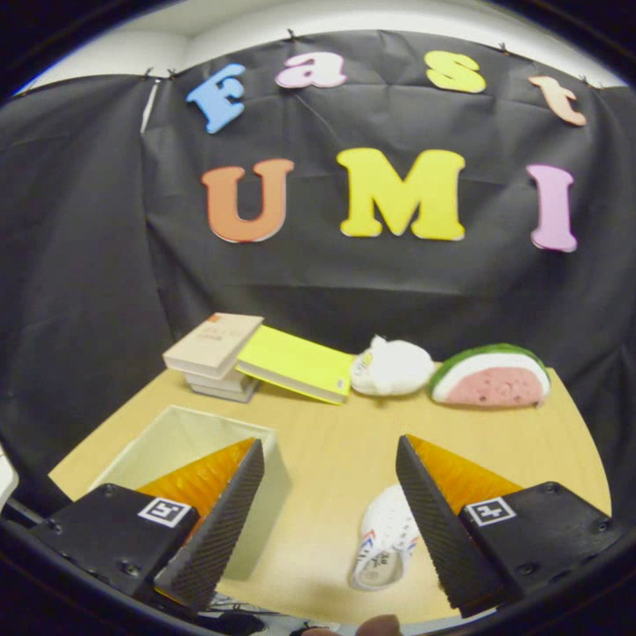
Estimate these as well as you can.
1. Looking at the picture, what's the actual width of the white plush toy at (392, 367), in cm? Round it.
18 centimetres
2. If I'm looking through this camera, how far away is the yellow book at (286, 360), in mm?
634 millimetres
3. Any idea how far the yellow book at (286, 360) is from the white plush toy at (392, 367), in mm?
237 millimetres
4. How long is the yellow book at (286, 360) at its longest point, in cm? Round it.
26 centimetres
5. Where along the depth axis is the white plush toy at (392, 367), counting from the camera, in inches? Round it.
24 inches
